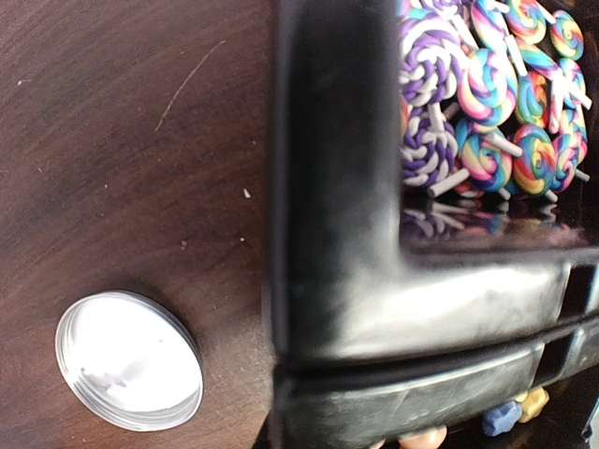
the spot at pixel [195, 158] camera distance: 5 inches.
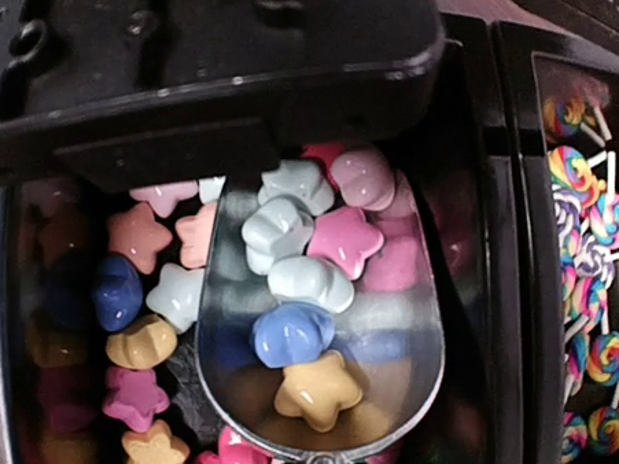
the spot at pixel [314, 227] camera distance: 5 inches.
